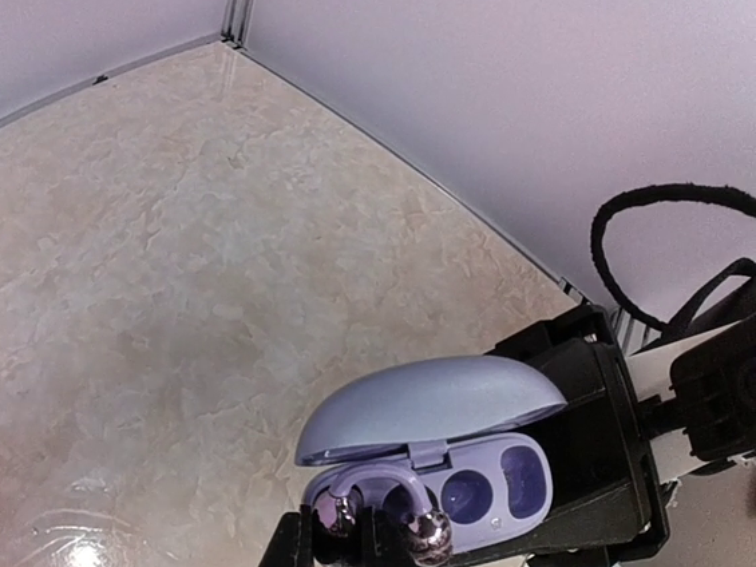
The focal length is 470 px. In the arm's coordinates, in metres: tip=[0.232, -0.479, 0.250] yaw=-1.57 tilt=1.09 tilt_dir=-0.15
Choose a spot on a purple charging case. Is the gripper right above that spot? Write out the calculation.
Purple charging case: pixel (439, 416)
Where the gripper would land: (335, 530)
Gap right in the picture ≈ 0.015 m
Gap up in the picture ≈ 0.019 m
Picture right, in the arm's axes = (cos(yaw), sin(yaw)) = (cos(-1.57), sin(-1.57)) = (0.001, -1.000)
Picture up, in the arm's axes = (-sin(yaw), cos(yaw)) = (1.000, 0.001)
Move = gap right * picture right + gap up * picture up = 0.015 * (0.001, -1.000) + 0.019 * (1.000, 0.001) = (0.019, -0.015) m
Goal = tip + move = (0.232, -0.479) + (0.019, -0.015) = (0.251, -0.494) m
Distance to move = sqrt(0.019^2 + (-0.015)^2) = 0.024 m
Lined up (within 0.02 m)? 0.024 >= 0.02, so no
